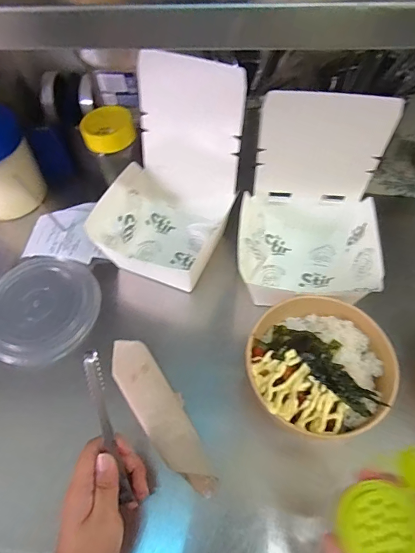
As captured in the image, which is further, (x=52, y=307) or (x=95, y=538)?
(x=52, y=307)

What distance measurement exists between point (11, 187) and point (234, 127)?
1.061ft

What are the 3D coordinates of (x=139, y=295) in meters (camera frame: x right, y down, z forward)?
(-0.087, 0.024, 0.493)

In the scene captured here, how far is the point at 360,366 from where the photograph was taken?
390mm

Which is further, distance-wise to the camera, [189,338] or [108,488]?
[189,338]

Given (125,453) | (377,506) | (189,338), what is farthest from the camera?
(189,338)

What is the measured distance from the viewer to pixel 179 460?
36.9 cm

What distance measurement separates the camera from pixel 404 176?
1.901 ft

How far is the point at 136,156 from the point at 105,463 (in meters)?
0.36

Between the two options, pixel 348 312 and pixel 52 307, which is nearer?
pixel 348 312

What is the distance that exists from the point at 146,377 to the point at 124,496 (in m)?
0.11

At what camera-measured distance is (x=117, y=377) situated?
16.25 inches

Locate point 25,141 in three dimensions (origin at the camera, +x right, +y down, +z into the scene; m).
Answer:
(-0.247, -0.182, 0.524)

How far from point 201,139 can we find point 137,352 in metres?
0.26

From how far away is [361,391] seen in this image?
0.37 m

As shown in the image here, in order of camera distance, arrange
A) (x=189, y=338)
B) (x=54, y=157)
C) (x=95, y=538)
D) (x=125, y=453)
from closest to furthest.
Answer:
(x=95, y=538), (x=125, y=453), (x=189, y=338), (x=54, y=157)

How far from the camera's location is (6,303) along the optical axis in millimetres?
481

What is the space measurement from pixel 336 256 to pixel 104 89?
14.21 inches

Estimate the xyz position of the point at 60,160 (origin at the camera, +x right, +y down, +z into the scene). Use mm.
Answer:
(-230, -181, 604)

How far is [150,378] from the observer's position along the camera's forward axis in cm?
40.8

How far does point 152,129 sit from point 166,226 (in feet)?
0.44

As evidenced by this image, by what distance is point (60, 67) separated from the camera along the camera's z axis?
0.60 m

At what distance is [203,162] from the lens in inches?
18.92
